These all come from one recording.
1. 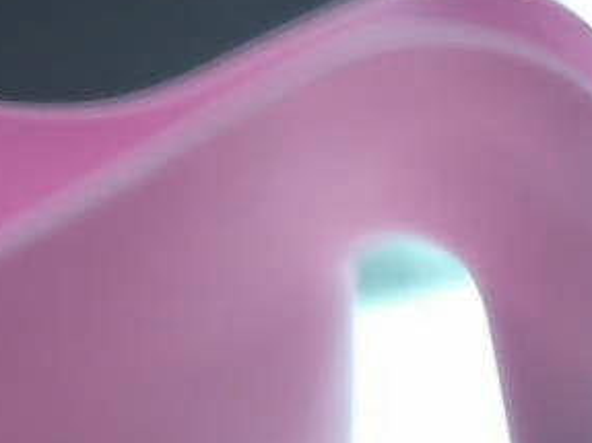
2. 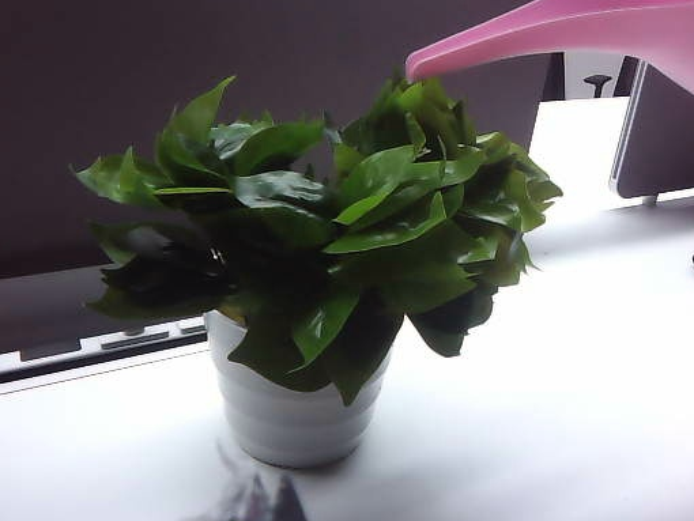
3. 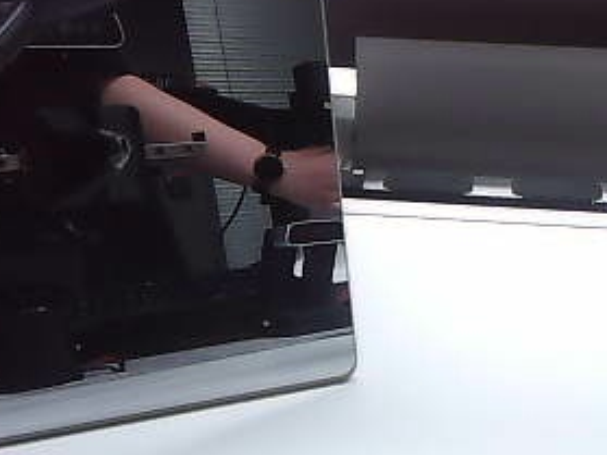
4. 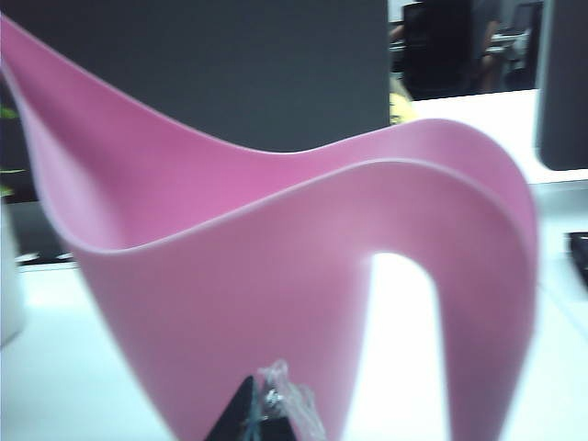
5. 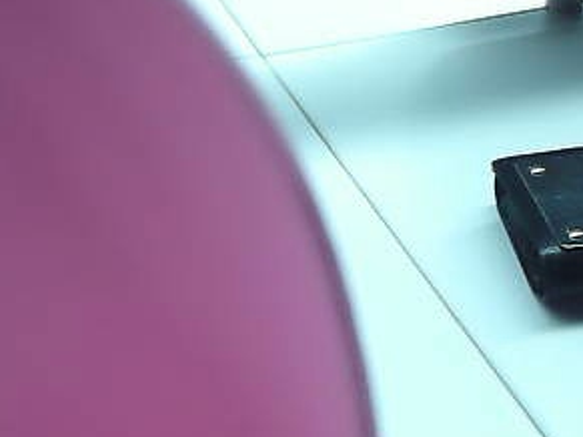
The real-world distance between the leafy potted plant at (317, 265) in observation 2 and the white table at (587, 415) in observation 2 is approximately 0.35 meters.
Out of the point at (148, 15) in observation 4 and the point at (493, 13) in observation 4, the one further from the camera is the point at (493, 13) in observation 4.
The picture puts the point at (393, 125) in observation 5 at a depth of 0.47 meters.
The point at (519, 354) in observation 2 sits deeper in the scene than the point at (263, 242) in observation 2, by 0.31 meters.
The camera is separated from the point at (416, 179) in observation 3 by 0.59 meters.
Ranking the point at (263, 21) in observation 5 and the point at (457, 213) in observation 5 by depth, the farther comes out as the point at (263, 21) in observation 5.
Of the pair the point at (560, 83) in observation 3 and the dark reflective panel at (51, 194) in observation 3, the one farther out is the point at (560, 83) in observation 3.
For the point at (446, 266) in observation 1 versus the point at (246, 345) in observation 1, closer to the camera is the point at (246, 345) in observation 1.
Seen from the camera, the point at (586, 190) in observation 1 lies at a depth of 0.14 meters.
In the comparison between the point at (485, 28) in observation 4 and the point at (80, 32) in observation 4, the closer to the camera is the point at (80, 32) in observation 4.
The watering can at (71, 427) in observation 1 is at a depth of 0.16 meters.
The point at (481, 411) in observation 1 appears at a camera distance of 0.40 meters.
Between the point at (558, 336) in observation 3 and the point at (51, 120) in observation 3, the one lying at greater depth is the point at (558, 336) in observation 3.
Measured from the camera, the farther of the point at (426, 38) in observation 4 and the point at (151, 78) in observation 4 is the point at (426, 38) in observation 4.
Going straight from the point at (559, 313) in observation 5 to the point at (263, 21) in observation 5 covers 0.33 meters.
